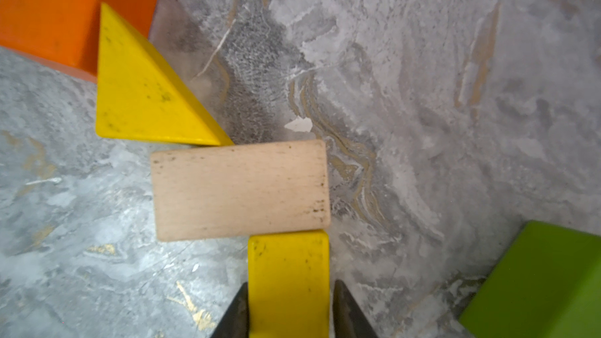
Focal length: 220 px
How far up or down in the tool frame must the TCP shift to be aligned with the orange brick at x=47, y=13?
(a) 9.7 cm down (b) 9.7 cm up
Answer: b
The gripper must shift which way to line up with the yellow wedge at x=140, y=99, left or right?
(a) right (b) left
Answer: b
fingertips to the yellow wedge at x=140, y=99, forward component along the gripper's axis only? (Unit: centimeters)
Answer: 1.2 cm
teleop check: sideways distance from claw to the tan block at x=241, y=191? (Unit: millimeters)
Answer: 19 mm left
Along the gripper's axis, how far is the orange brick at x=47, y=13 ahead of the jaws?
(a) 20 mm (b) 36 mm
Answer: a
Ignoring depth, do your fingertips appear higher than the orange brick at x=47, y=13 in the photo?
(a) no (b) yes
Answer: a
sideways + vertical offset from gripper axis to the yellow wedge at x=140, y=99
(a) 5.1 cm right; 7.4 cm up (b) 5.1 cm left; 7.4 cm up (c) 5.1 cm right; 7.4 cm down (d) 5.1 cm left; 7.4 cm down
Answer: b
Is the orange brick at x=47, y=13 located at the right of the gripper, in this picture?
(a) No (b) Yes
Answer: a
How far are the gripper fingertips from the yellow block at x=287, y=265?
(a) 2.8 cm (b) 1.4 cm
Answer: a
